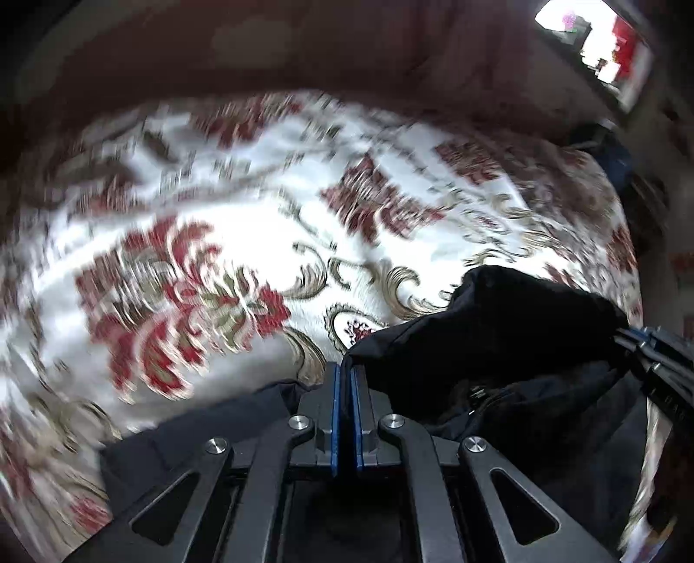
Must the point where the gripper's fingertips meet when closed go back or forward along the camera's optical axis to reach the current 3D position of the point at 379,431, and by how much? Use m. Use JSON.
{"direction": "back", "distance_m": 0.058}

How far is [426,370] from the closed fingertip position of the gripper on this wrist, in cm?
4.4

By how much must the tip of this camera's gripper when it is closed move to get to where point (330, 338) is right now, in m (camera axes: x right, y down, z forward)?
(-0.010, -0.005, 0.082)

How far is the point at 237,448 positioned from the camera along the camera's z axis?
2.59 inches

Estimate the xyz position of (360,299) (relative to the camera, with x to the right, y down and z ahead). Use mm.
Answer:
(17, -3, 264)

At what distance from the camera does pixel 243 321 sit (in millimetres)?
181

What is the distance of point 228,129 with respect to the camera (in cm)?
33.9

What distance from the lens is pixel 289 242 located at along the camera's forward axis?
236 millimetres

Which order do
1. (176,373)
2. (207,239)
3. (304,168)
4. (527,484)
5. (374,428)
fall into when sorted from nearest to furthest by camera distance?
1. (527,484)
2. (374,428)
3. (176,373)
4. (207,239)
5. (304,168)

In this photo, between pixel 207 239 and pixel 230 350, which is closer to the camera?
pixel 230 350

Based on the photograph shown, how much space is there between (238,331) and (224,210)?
126 mm

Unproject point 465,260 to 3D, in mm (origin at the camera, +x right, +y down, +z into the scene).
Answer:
(130, -43, 260)

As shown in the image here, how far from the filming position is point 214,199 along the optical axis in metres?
0.239

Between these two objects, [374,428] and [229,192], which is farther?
[229,192]

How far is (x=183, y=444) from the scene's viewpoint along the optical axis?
112mm

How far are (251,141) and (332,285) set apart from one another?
287 mm

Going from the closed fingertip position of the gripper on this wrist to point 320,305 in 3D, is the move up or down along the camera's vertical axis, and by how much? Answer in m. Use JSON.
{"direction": "up", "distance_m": 0.032}

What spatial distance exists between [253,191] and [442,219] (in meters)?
0.236

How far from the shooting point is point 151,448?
102 millimetres

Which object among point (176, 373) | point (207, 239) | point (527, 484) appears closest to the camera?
point (527, 484)

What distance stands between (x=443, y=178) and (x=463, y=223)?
0.463ft

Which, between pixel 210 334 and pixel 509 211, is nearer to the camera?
pixel 210 334

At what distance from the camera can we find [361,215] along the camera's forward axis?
295mm

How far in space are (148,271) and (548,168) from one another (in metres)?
1.006

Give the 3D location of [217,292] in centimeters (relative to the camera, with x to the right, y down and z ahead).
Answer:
(-9.3, -0.7, 18.2)

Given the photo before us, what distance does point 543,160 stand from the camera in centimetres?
59.5

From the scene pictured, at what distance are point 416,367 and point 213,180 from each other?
1.161 feet
